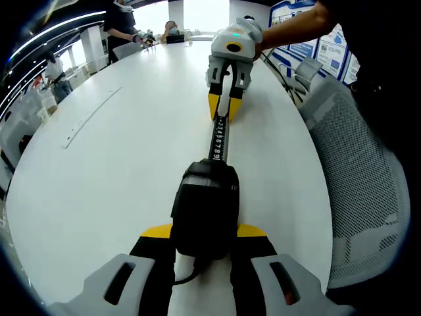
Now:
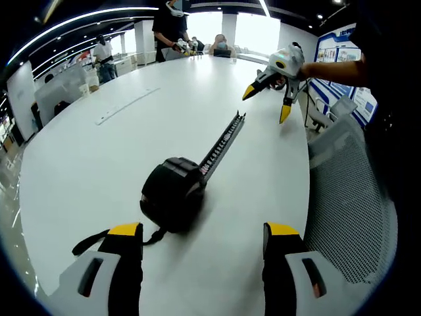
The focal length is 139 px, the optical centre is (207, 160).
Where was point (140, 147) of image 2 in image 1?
[123, 159]
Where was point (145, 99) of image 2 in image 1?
[110, 102]
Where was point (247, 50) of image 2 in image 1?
[198, 31]
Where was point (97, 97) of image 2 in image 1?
[57, 117]
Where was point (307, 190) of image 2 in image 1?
[314, 156]
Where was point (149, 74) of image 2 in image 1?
[106, 77]
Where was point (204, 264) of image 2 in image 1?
hidden
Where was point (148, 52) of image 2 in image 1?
[98, 59]
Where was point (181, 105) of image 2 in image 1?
[154, 96]
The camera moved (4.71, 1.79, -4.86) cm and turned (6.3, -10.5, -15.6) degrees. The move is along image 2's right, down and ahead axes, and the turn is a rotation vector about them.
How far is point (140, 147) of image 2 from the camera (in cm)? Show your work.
Same point in image 1: (123, 159)
Lens distortion: too large to triangulate
Depth ≈ 28.1 cm
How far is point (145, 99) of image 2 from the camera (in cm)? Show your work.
Same point in image 1: (110, 102)
Lens distortion: too large to triangulate
Depth ≈ 44.7 cm
